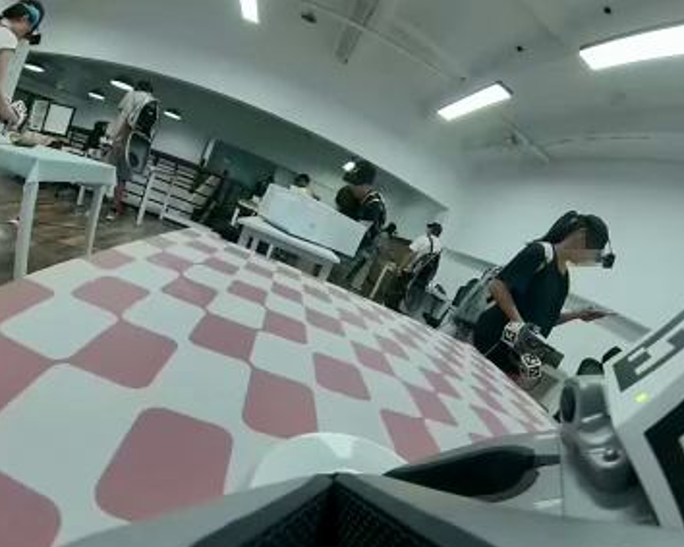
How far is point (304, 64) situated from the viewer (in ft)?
13.135

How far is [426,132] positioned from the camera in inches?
181.25

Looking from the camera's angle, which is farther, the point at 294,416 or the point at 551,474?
the point at 294,416

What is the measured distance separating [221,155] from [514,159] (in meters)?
4.665

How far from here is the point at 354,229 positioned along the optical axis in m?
2.020

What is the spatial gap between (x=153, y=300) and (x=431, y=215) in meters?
5.420

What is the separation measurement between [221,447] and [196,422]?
2.6 centimetres

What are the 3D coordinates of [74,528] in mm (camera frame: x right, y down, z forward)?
(-114, 101, 64)

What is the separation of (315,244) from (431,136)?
3.794 metres

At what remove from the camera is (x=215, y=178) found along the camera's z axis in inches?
187.41

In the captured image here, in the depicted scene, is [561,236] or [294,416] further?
[561,236]

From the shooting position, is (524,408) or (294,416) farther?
(524,408)

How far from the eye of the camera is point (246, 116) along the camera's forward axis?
185.61 inches

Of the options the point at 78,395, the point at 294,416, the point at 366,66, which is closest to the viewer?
the point at 78,395

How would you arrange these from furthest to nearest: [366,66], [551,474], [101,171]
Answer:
[366,66] > [101,171] > [551,474]

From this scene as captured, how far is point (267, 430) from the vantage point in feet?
0.616

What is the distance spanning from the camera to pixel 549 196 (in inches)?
128.97

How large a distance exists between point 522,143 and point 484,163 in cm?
104.9

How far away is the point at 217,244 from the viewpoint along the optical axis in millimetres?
673

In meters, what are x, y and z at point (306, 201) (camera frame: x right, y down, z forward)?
(-0.208, -0.428, 1.750)

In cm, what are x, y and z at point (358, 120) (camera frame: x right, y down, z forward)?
(26.2, -233.4, 438.2)

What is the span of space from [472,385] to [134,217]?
4438mm

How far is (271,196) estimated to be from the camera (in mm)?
1845
